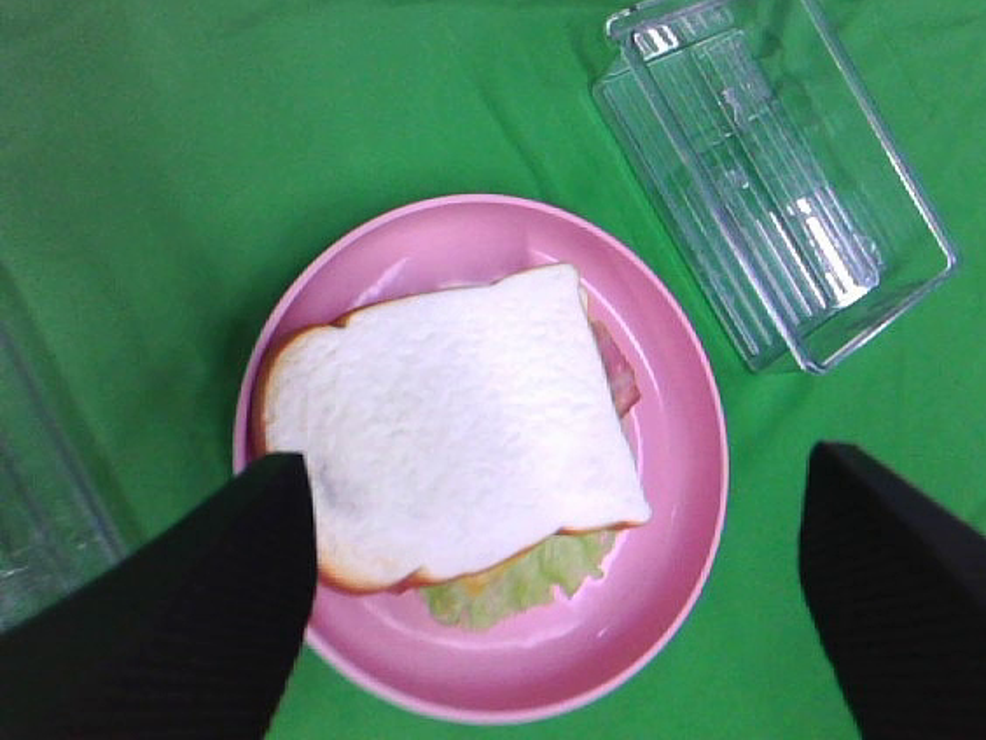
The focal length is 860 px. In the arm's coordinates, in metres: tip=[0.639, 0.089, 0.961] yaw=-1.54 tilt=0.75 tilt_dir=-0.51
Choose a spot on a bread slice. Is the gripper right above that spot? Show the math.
Bread slice: at (451, 424)
Spot straight below the gripper: (266, 508)
Error right in the image ~ 0.052 m
Error up in the image ~ 0.029 m
Image right, in the arm's axes = (cos(yaw), sin(yaw)) = (cos(-1.54), sin(-1.54)) = (0.031, -1.000)
Image up, in the arm's axes = (-sin(yaw), cos(yaw)) = (1.000, 0.031)
Move = error right * image right + error up * image up = 0.052 * (0.031, -1.000) + 0.029 * (1.000, 0.031) = (0.031, -0.051) m
New position = tip + move = (0.639, 0.089) + (0.031, -0.051) = (0.670, 0.038) m
Distance to move = sqrt(0.031**2 + (-0.051)**2) = 0.060 m
Lined up (within 0.02 m)? 0.060 >= 0.02, so no
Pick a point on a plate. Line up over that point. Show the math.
Plate: at (549, 660)
Spot straight below the gripper: (266, 508)
Error right in the image ~ 0.111 m
Error up in the image ~ -0.056 m
Image right, in the arm's axes = (cos(yaw), sin(yaw)) = (cos(-1.54), sin(-1.54)) = (0.031, -1.000)
Image up, in the arm's axes = (-sin(yaw), cos(yaw)) = (1.000, 0.031)
Move = error right * image right + error up * image up = 0.111 * (0.031, -1.000) + (-0.056) * (1.000, 0.031) = (-0.053, -0.113) m
New position = tip + move = (0.639, 0.089) + (-0.053, -0.113) = (0.586, -0.024) m
Distance to move = sqrt((-0.053)**2 + (-0.113)**2) = 0.125 m
Lined up already (within 0.02 m)? 0.125 >= 0.02, so no
